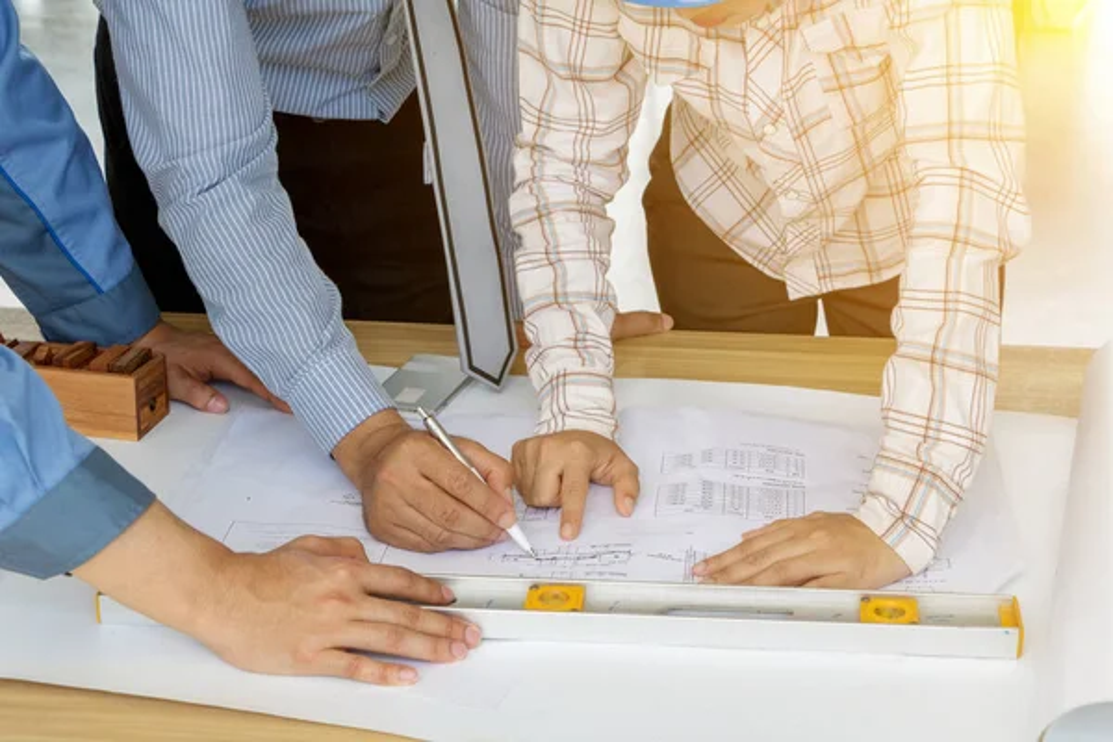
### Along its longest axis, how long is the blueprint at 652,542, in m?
0.53

